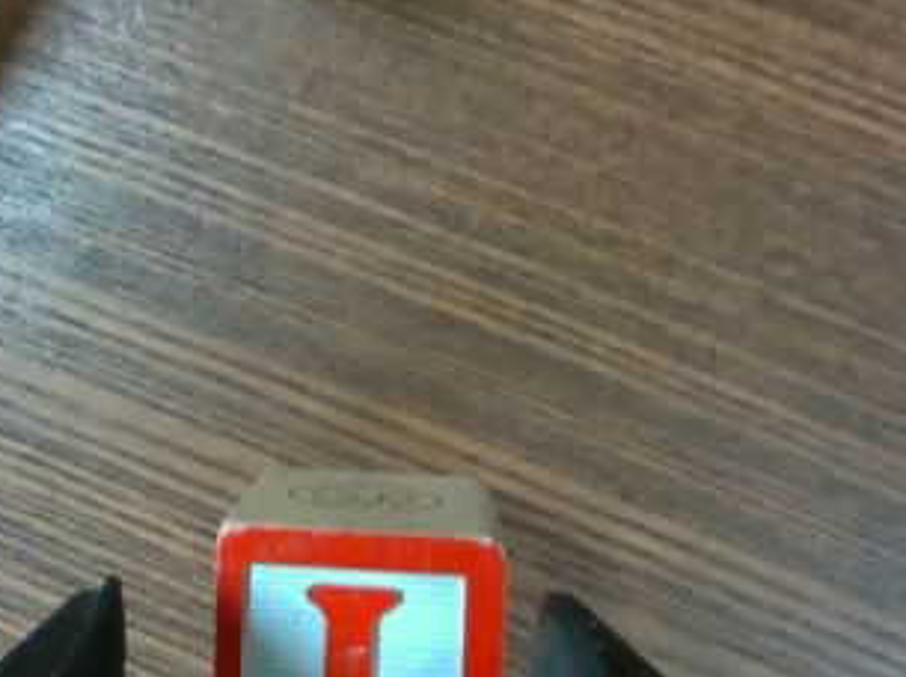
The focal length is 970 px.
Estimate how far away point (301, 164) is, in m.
0.128
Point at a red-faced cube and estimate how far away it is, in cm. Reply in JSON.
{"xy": [357, 553], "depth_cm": 9.1}
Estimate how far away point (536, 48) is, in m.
0.125
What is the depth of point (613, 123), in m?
0.124
